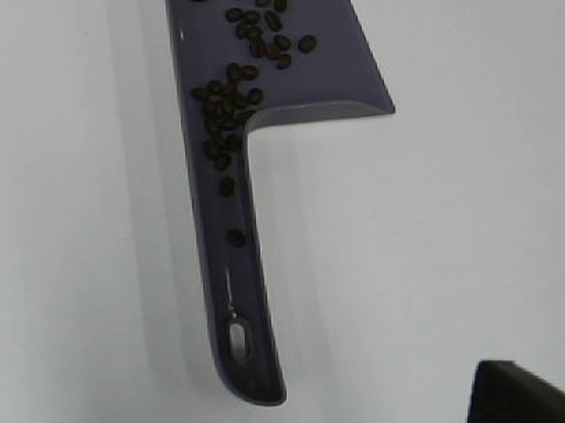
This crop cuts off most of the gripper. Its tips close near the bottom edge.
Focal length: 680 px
Compared with the fingertips, the dustpan handle seen at (247, 308) sits off to the side by 23 mm right.
Along where the gripper points, the separation between its tips and the dustpan handle seen at (247, 308) is 218 mm.
